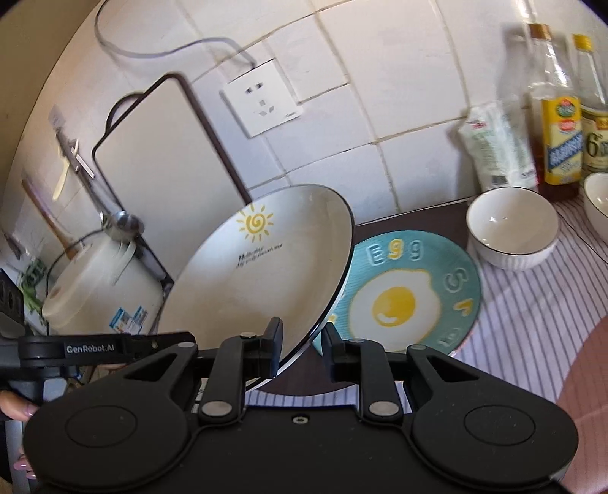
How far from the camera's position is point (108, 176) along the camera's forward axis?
0.432 metres

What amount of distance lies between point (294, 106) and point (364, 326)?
298 millimetres

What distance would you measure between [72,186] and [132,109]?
1.012 feet

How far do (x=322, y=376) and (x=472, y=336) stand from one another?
171 mm

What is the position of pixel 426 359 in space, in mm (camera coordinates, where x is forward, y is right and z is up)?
(79, 40, -30)

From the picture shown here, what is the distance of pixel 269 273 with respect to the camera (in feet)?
0.702

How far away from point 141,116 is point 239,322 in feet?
1.244

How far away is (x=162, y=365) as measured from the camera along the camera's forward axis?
0.078m

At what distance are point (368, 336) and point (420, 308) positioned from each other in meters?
0.065

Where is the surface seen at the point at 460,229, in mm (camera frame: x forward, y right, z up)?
(350, 228, 49)

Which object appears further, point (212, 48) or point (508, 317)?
point (212, 48)

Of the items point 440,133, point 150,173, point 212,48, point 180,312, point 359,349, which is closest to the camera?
point 359,349

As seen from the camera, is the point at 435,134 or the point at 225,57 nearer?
the point at 225,57

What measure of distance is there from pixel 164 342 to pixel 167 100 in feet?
1.145

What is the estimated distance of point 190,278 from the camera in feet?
0.805

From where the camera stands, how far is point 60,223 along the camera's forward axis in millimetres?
578

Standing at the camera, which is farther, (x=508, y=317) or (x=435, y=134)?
(x=435, y=134)

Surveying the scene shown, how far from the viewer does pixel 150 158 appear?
39.3cm

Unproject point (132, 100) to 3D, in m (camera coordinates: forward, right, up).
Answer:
(0.340, -0.275, 0.268)

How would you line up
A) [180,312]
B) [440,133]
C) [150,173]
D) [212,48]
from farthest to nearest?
1. [150,173]
2. [440,133]
3. [212,48]
4. [180,312]

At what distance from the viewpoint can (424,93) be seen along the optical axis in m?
0.297

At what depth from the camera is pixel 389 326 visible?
288 millimetres

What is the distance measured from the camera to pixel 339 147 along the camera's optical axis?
0.381 metres
